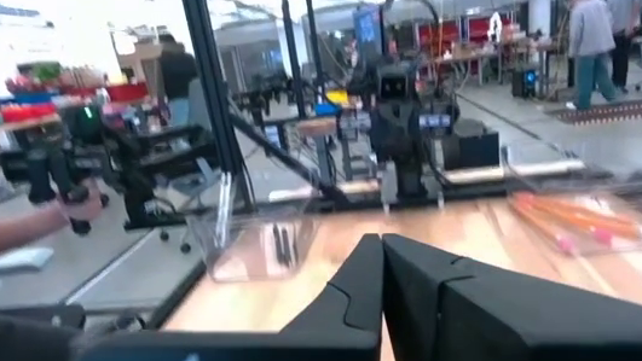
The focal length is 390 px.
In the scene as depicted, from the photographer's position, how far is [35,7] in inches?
141.45

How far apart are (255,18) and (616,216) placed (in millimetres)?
3557

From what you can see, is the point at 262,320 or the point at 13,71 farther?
the point at 13,71

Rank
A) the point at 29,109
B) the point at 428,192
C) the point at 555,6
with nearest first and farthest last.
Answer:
the point at 428,192
the point at 29,109
the point at 555,6

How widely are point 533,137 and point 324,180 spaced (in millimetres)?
4260

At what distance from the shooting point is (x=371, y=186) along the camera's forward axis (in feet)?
3.007

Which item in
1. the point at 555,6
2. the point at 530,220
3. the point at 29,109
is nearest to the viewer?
the point at 530,220

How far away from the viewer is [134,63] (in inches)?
151.30

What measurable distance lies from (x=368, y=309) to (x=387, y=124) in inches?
21.50

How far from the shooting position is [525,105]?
16.969 feet

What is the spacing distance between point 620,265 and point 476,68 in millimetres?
5006

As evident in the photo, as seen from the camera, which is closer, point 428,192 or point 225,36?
point 428,192

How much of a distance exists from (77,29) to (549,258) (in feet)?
14.584

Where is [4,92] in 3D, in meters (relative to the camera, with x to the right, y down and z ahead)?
(-2.620, -0.730, 3.418)

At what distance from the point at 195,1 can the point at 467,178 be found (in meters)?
0.659

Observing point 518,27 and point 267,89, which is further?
point 518,27

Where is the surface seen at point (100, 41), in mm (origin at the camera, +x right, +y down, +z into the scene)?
(-2083, -1320, 3869)

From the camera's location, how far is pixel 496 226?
25.18 inches

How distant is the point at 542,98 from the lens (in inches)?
198.77

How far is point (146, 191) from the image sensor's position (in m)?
0.870

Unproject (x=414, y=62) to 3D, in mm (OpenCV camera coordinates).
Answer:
(151, -191, 627)

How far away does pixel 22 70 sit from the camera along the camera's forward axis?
343.9cm

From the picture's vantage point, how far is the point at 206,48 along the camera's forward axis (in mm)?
748
